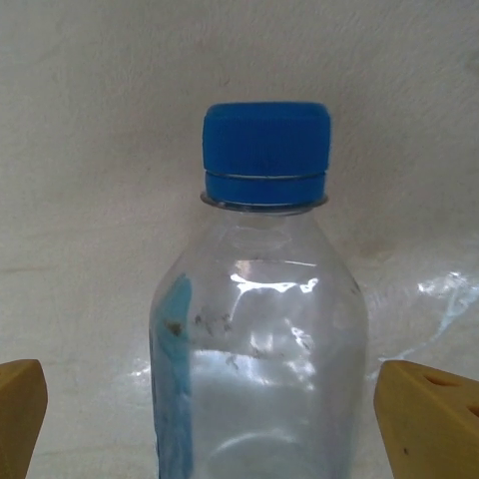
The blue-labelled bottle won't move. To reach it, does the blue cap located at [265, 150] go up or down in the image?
down
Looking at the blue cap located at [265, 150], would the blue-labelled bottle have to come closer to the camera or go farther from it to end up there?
closer
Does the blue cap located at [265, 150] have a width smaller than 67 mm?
Yes
